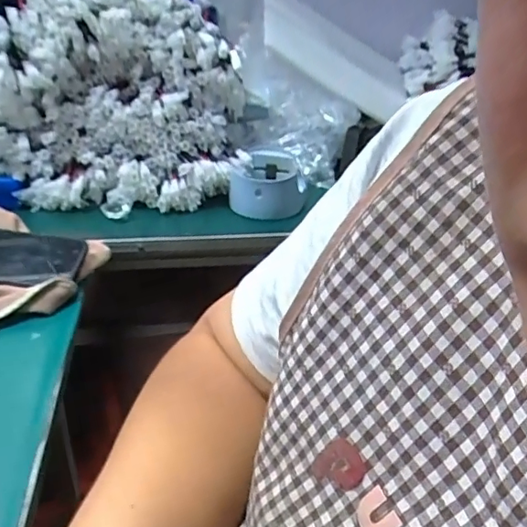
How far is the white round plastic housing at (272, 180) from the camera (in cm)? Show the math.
Edges: (229, 184), (305, 184)
Actual size ≈ 11.8 cm
Apparent size = 305 − 229 = 76 px
Focal length ≈ 550 px
Depth = focal length × actual size ÷ apparent size = 550 × 11.8 ÷ 76 = 85.4 cm
